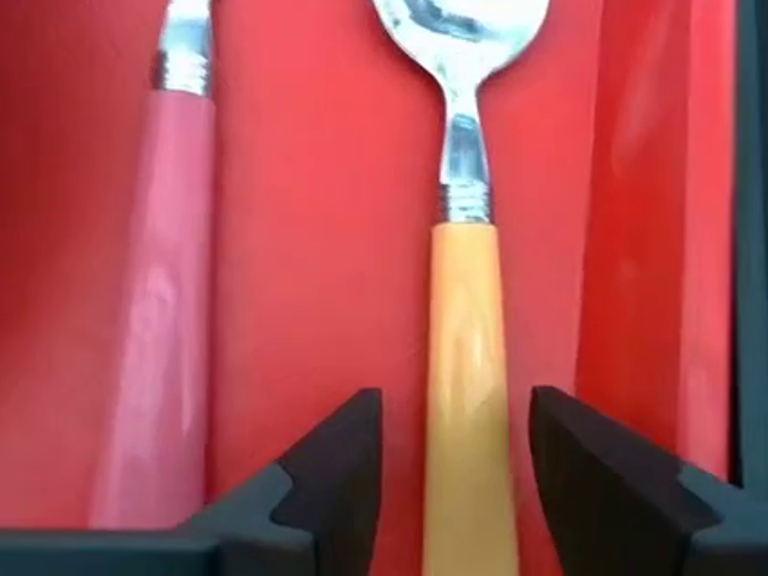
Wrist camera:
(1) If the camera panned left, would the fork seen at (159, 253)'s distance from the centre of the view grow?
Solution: no
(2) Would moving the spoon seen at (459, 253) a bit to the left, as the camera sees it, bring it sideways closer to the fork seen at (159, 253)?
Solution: yes
